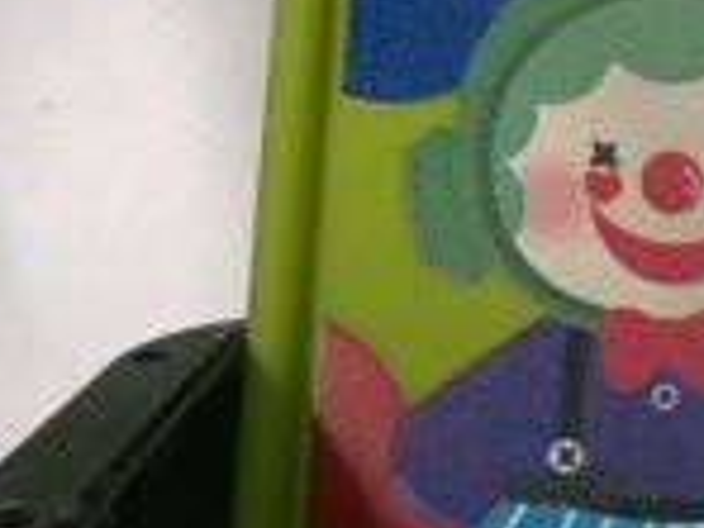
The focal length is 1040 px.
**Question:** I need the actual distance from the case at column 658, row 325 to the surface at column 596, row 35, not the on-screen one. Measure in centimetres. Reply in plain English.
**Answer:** The direct distance between the case at column 658, row 325 and the surface at column 596, row 35 works out to 2.5 cm.

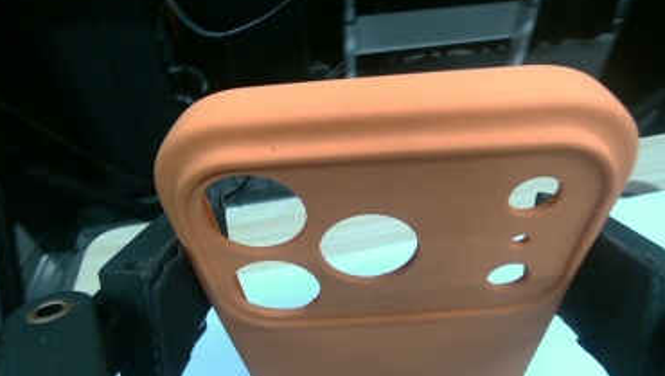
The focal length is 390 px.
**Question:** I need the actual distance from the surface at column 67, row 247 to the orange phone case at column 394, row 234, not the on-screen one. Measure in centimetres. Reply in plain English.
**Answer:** The direct distance between the surface at column 67, row 247 and the orange phone case at column 394, row 234 works out to 117.3 cm.

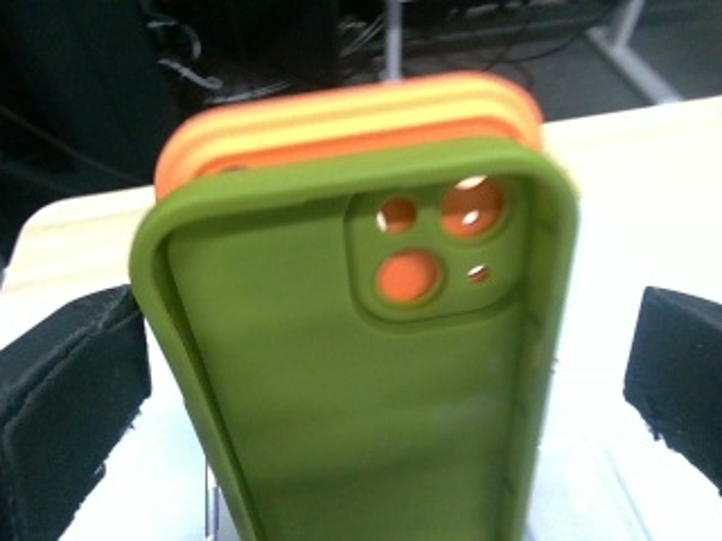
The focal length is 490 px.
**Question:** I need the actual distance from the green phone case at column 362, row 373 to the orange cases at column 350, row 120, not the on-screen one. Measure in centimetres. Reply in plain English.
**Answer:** The direct distance between the green phone case at column 362, row 373 and the orange cases at column 350, row 120 works out to 5.2 cm.

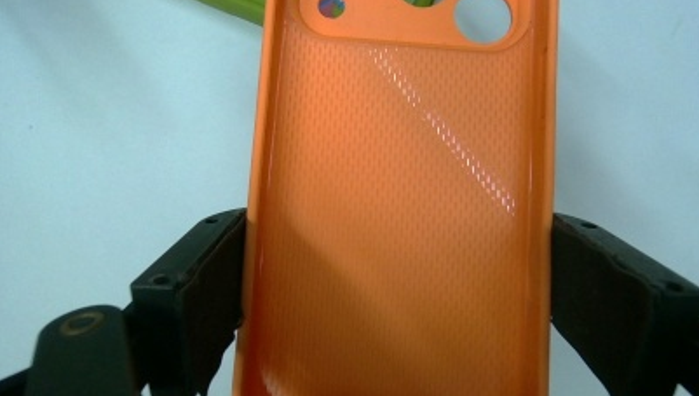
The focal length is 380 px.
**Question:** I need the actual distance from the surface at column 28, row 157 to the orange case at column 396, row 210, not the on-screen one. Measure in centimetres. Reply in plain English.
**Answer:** The direct distance between the surface at column 28, row 157 and the orange case at column 396, row 210 works out to 19.3 cm.

